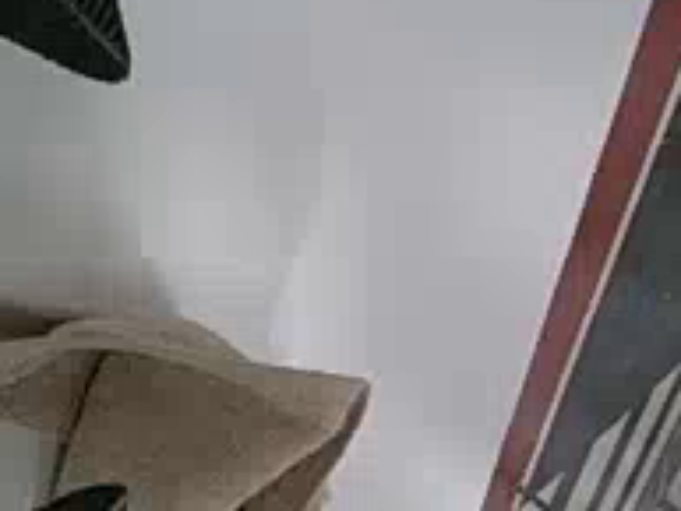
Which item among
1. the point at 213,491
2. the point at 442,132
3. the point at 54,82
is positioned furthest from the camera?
the point at 442,132

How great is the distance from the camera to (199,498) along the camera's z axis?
0.277m

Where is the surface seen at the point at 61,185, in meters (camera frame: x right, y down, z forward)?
(-0.088, -0.022, 0.257)

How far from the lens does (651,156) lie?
301.7cm

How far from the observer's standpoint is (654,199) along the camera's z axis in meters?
3.289

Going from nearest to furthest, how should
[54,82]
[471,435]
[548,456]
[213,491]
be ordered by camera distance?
[54,82]
[213,491]
[471,435]
[548,456]

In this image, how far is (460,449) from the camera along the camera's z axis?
625 millimetres

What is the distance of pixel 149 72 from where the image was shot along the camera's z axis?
261 mm

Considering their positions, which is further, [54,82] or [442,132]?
[442,132]

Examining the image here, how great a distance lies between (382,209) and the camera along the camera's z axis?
1.276 feet

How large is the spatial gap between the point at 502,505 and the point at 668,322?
5.558 feet

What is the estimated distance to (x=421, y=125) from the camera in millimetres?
379

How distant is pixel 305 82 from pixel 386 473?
1.061 ft

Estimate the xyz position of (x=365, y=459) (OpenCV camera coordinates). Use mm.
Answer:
(18, 136, 505)

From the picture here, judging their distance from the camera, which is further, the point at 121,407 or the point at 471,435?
the point at 471,435

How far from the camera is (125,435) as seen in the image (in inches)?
11.16

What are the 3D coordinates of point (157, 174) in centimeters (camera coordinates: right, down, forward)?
(-6.4, -2.8, 28.2)

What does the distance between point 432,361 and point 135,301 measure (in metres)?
0.254

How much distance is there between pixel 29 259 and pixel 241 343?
0.119 metres

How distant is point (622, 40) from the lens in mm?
490

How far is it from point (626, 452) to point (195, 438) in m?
5.864

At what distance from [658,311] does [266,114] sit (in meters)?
4.383

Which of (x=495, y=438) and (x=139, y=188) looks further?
(x=495, y=438)
